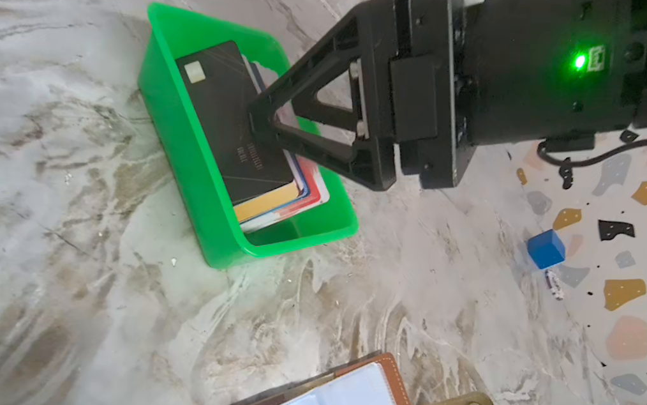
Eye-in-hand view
> Which one is closer to the lens, the point at (544, 368) or the point at (364, 141), in this image?
the point at (364, 141)
> I need to know: is the point at (298, 184) nearer the camera than the point at (592, 2) is? Reply YES or NO.
NO
> What's the spatial distance between the point at (544, 368) and the point at (224, 134)? Answer in centimetres.
around 41.7cm
> Find the depth of the point at (224, 134). Answer in centimetres.
around 23.2cm
> The point at (455, 239) closer than 78cm to the lens? Reply YES or NO.
YES
> What's the range from the camera to the point at (219, 61)? Answer in centimetres.
around 24.6cm
